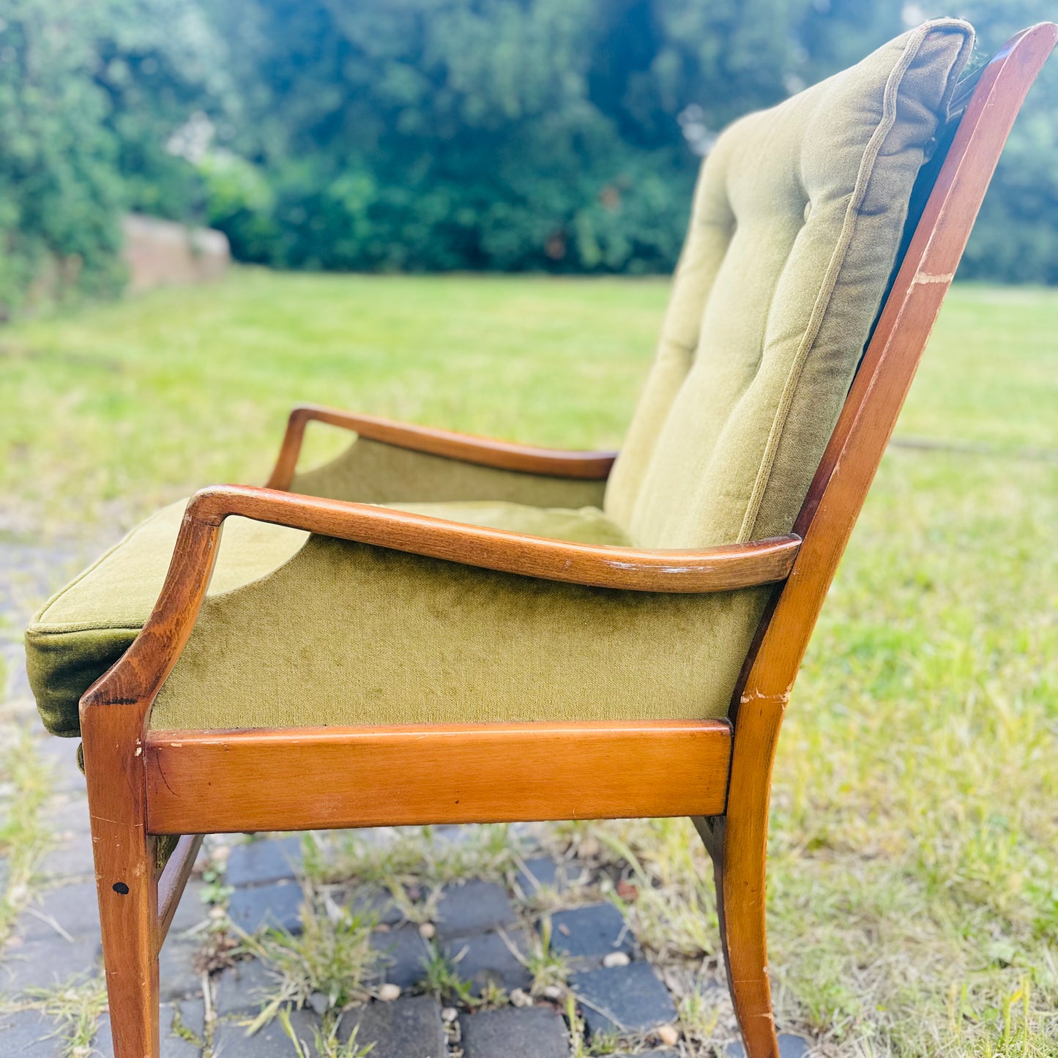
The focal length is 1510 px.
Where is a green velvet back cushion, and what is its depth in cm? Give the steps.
Position in the image: (779, 295)
Endpoints: (665, 545), (927, 24)
Span in the image = √((927 − 665)² + (545 − 24)²) = 583 px
Real span ≈ 50.3 cm
Distance = focal length × real span / span in the image = 1510 × 50.3 / 583 = 130.3 cm
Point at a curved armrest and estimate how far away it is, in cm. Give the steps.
Position in the image: (425, 543)
Endpoints: (166, 585), (796, 537)
Span in the image = √((796 − 166)² + (585 − 537)²) = 632 px
Real span ≈ 49.7 cm
Distance = focal length × real span / span in the image = 1510 × 49.7 / 632 = 118.7 cm
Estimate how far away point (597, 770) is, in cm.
126.5
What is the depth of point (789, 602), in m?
1.261
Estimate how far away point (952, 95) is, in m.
1.207
